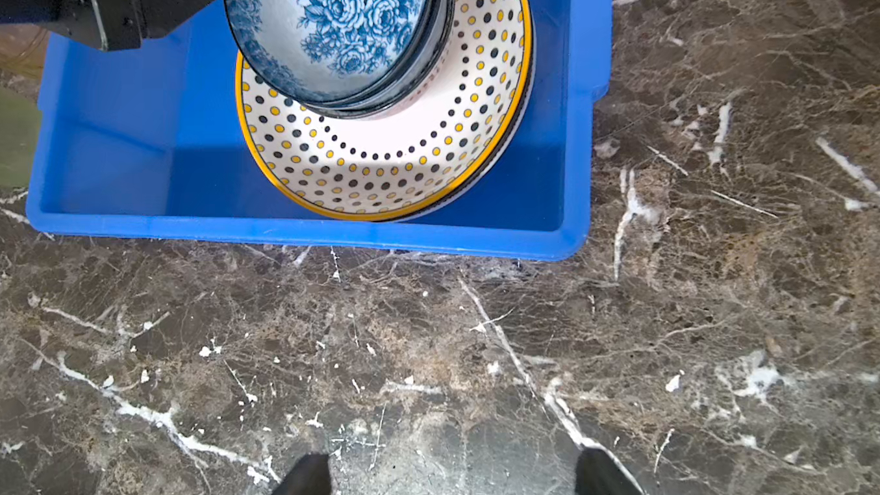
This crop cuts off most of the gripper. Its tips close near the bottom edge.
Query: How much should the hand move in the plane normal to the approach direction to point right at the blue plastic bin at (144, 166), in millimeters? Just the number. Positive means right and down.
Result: -251, 33
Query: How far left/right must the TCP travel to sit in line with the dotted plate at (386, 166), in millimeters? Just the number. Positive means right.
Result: -43
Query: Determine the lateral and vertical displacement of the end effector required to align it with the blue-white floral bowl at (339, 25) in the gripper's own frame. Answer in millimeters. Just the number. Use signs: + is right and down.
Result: -66, -70
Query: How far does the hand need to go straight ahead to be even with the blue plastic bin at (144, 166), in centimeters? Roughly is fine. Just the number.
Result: 28
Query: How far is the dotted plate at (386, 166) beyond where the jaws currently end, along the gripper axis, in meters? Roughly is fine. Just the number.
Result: 0.22
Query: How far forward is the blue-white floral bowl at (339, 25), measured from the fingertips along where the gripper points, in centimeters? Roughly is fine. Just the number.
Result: 22
